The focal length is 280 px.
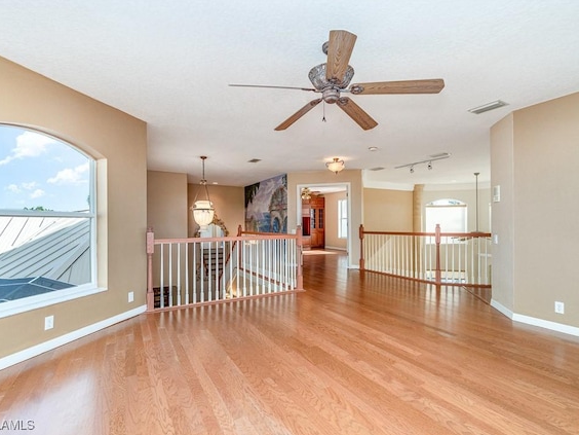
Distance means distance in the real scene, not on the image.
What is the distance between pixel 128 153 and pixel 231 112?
1.42m

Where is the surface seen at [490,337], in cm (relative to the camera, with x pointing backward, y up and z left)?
(-294, -127, -212)

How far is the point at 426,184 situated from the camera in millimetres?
9598

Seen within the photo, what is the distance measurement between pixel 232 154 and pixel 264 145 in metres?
1.00

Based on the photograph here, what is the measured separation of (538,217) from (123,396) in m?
4.45

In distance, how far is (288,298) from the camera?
4.54m

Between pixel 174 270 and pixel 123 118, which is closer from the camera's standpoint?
pixel 123 118

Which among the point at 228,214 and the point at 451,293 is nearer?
the point at 451,293

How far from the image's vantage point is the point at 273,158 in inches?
236

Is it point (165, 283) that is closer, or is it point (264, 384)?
point (264, 384)

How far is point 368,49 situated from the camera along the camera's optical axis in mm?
2175

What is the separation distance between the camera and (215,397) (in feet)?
6.40

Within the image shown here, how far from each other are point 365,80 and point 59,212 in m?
3.37

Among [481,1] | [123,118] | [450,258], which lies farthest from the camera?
[450,258]

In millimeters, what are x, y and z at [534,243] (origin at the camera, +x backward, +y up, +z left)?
(-3291, -302, -2895)

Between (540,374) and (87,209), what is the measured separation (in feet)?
15.1

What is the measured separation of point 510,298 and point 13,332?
209 inches

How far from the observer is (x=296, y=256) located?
5203mm

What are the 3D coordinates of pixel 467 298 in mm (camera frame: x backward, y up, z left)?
(-4382, -1273, -2799)

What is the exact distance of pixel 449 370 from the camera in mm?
2282

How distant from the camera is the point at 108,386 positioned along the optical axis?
6.85 ft

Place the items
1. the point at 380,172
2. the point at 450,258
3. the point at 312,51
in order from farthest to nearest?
the point at 450,258 → the point at 380,172 → the point at 312,51

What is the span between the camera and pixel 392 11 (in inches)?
70.1
